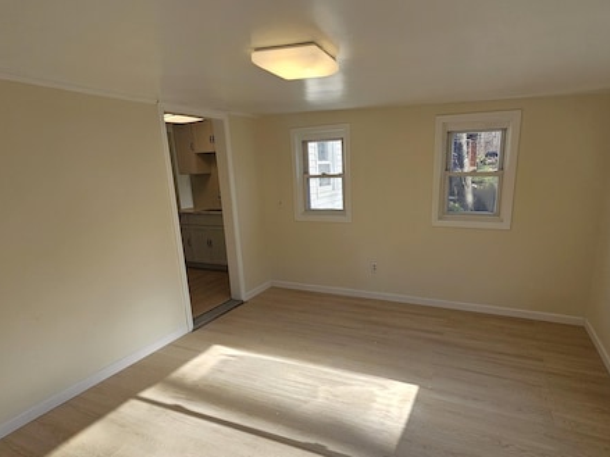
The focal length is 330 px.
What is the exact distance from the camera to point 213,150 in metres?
5.05

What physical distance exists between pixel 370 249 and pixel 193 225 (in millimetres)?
2843

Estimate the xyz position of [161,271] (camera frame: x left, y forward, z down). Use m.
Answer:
(1.24, 3.06, 0.38)

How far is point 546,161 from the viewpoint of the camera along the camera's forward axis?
281 centimetres

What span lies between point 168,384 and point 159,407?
0.86 ft

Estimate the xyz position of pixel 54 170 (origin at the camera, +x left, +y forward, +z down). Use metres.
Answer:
(1.59, 2.29, -0.38)

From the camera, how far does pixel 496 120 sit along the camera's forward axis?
2937 millimetres

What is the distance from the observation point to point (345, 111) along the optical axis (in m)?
3.56

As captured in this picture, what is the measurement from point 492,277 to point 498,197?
31.5 inches

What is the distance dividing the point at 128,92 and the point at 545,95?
3.33m

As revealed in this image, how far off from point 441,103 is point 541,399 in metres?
2.56

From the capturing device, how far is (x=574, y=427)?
1.82 m

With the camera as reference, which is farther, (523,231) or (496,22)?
(523,231)

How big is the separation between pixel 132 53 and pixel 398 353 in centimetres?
270

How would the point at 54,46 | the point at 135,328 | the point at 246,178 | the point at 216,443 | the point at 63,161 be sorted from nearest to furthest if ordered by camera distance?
the point at 54,46 < the point at 216,443 < the point at 63,161 < the point at 135,328 < the point at 246,178

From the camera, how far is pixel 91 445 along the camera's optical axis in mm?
2037

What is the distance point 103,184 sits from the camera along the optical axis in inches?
101

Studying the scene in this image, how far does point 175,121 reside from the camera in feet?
14.9

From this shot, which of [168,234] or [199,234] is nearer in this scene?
[168,234]

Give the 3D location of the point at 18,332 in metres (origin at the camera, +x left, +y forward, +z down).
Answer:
(1.73, 2.19, 0.63)

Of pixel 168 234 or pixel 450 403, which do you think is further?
pixel 168 234

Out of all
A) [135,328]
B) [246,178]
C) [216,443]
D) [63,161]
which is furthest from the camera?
[246,178]

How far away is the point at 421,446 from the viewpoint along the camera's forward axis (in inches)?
71.3
